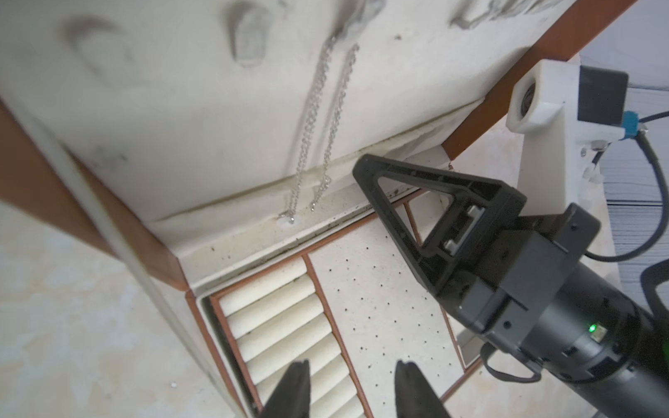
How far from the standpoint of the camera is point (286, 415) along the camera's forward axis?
67mm

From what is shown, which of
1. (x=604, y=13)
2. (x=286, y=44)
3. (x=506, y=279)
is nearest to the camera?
(x=286, y=44)

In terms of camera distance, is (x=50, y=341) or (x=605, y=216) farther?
(x=605, y=216)

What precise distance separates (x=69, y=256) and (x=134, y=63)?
0.18m

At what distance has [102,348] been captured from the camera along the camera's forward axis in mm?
186

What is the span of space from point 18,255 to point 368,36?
229 millimetres

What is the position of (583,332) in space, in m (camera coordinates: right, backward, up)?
(0.111, -0.120, -0.051)

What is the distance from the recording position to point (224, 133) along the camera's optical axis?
0.324 ft

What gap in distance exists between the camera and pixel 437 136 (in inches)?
8.41

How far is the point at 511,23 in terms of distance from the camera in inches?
5.10

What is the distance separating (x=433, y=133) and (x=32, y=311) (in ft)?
0.91

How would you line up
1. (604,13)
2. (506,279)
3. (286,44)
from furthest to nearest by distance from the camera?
(604,13)
(506,279)
(286,44)

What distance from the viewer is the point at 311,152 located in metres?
0.14

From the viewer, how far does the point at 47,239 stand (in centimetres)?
17.8

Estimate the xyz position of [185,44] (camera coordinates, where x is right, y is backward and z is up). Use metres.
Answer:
(-0.034, -0.065, 0.035)

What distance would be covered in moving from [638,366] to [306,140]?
0.572 feet

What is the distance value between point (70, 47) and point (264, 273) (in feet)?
0.45

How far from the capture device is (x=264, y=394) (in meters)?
0.17

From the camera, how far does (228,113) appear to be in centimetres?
9.2

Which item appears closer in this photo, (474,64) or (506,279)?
(506,279)

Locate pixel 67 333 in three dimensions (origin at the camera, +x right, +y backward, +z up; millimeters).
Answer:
(-166, -180, -72)

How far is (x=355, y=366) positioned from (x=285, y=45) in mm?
185

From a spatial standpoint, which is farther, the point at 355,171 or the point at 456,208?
the point at 355,171
